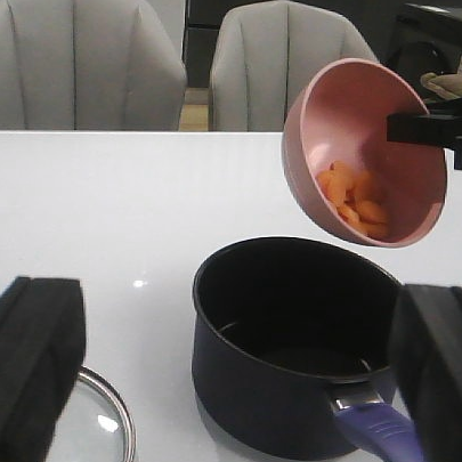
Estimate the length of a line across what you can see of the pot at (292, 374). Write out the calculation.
Actual size ≈ 17.6 cm
Opposite edges: (280, 237), (317, 459)
Size in pixels = sqrt((317 - 280)^2 + (459 - 237)^2) = 225 px
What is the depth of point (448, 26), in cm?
210.9
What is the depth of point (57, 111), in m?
1.33
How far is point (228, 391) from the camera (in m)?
0.39
